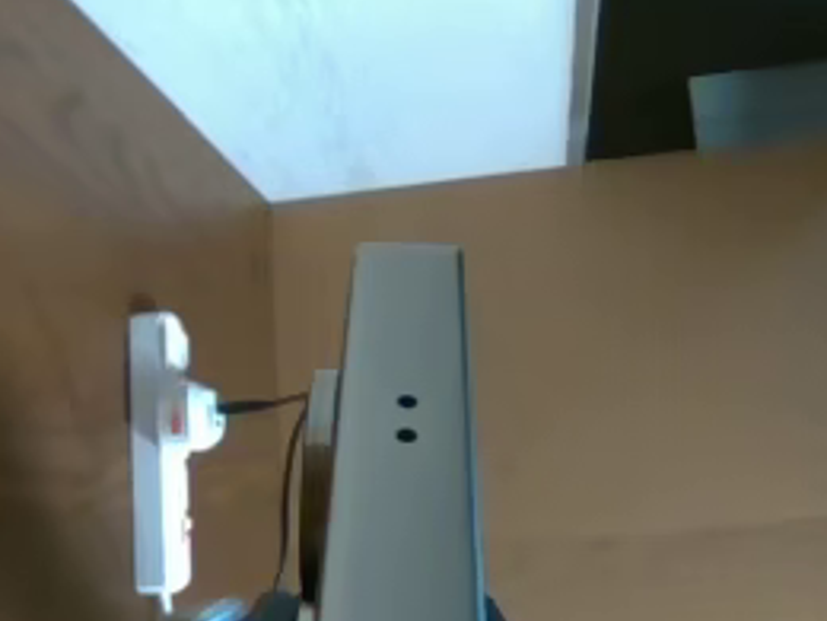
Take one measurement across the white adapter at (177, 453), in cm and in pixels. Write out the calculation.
True size: about 20.6 cm
Endpoints: (173, 315), (182, 586)
Size in pixels = sqrt((182 - 173)^2 + (586 - 315)^2) = 271 px
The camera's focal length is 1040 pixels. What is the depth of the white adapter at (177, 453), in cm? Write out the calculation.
Distance from the camera = focal length * true size / size in pixels = 1040 * 20.6 / 271 = 79.1 cm
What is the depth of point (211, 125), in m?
1.012
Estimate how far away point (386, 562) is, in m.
0.081
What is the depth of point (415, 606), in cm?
7.8
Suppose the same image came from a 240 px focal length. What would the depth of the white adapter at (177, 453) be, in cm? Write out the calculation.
Distance from the camera = focal length * true size / size in pixels = 240 * 20.6 / 271 = 18.2 cm
